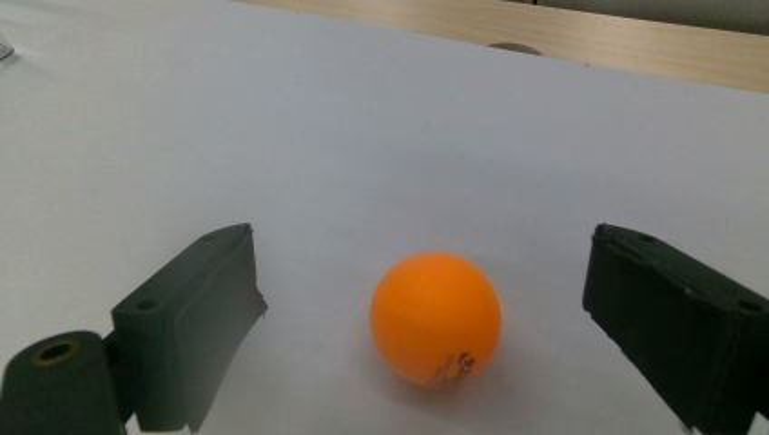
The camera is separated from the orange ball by 11 cm.
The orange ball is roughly 4 cm across.
